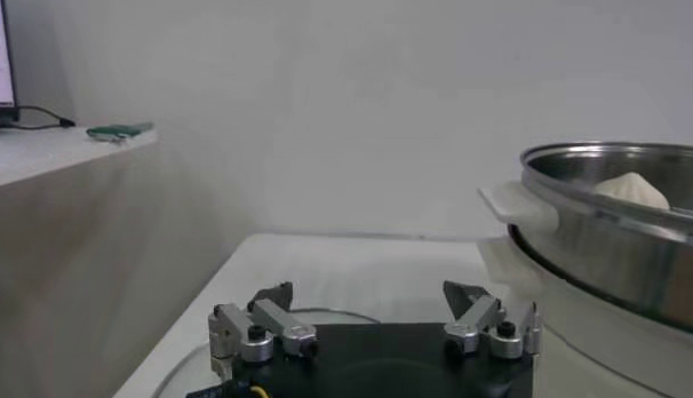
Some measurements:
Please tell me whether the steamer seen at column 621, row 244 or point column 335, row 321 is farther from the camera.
Point column 335, row 321 is further.

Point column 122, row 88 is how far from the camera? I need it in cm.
Roughly 68.1 cm from the viewpoint.

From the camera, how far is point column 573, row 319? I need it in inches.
Close to 11.2 in.

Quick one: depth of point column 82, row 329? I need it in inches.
It's roughly 34.2 in from the lens.

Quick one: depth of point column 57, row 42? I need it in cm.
Somewhere near 66.7 cm.

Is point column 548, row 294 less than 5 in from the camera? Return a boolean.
false

